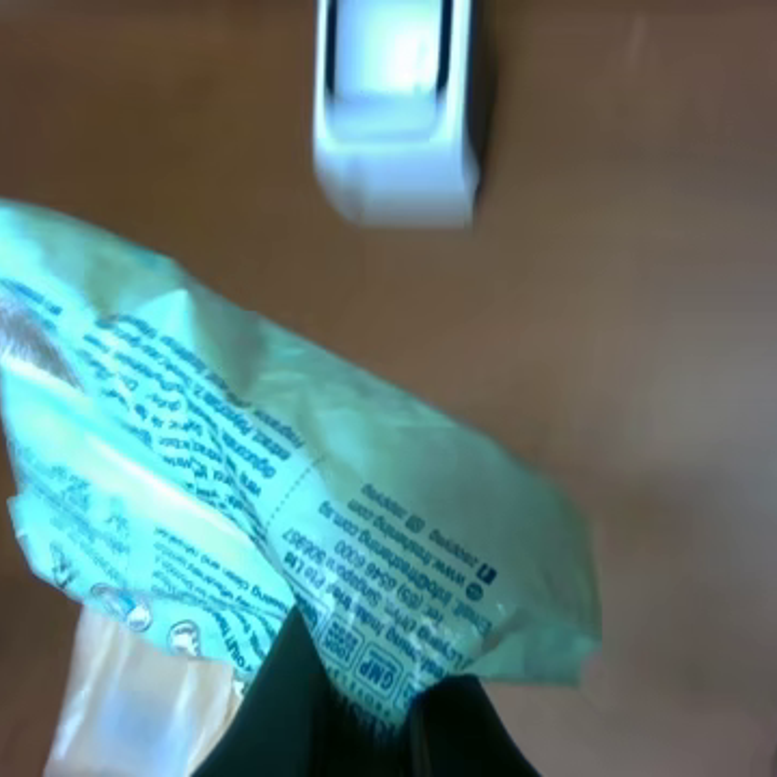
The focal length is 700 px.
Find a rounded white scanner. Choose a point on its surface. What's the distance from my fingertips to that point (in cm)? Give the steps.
Where the fingertips would meet: pixel (387, 642), depth ≈ 9.5 cm
Rounded white scanner: pixel (402, 100), depth ≈ 36.9 cm
Ahead = object depth - fingertip depth = 36.9 - 9.5 = 27.4 cm
Right of the fingertips ≈ 0.8 cm
Down from the fingertips ≈ -18.5 cm
Straight-line distance = √(ahead² + right² + down²) = √(27.4² + 0.8² + (-18.5)²) = 33.1 cm
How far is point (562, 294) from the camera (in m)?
0.387
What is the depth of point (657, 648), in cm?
33.6
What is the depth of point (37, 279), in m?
0.093
